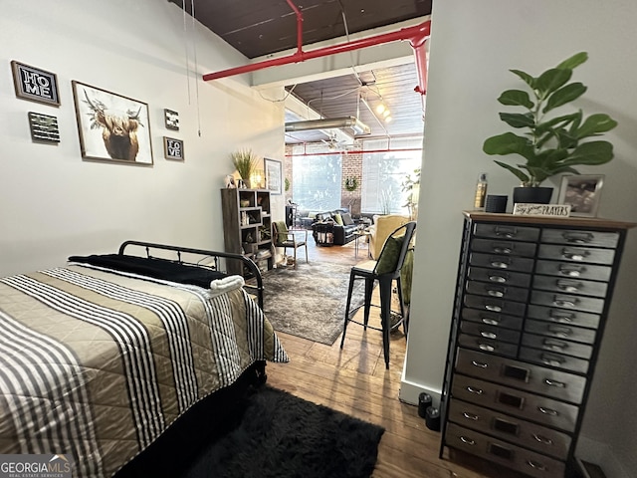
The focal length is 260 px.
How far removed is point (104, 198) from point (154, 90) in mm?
1205

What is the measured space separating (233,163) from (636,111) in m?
3.63

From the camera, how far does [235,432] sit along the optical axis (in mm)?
1385

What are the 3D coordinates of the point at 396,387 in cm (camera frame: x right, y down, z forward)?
(54, 102, 178)

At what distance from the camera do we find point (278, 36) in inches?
123

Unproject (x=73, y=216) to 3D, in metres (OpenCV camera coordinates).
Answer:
(-1.97, -0.18, 2.08)

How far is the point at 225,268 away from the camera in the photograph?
11.8 feet

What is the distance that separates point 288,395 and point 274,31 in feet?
12.2

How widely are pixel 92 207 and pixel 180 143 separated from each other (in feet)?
3.64

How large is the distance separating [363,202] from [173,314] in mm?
8166

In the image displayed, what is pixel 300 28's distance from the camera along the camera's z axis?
99.9 inches

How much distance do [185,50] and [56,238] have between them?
7.54 feet

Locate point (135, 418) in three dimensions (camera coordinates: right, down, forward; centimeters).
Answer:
(-67, 66, 95)

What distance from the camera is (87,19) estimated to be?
2.05 meters

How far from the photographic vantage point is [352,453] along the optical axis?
1.29 metres

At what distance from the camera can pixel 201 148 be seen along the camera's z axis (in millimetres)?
3137

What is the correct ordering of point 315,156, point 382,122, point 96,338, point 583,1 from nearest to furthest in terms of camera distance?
point 96,338, point 583,1, point 382,122, point 315,156

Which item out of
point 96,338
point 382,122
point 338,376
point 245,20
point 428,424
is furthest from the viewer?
point 382,122

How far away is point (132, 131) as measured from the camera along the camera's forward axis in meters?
2.41

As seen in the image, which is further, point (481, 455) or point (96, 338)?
point (481, 455)

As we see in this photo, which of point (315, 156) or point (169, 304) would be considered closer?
point (169, 304)

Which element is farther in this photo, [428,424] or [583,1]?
[428,424]

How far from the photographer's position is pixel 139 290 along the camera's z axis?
135cm
